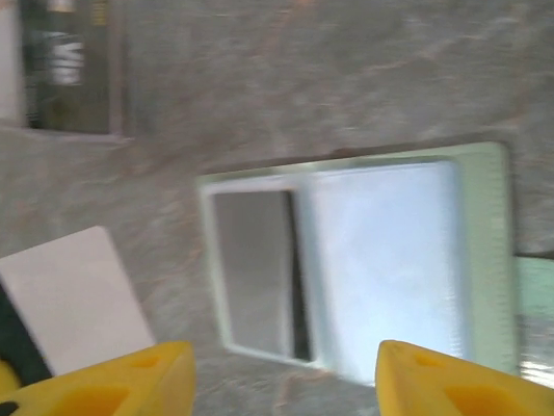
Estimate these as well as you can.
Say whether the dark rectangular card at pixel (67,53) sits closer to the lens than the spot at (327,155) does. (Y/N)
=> N
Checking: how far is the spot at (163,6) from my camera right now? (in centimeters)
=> 23.1 cm
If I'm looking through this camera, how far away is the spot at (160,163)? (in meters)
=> 0.259 m
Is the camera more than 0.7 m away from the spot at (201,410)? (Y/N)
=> N
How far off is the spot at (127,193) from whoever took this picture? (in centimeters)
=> 28.9 cm
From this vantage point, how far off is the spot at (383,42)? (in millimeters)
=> 158 mm
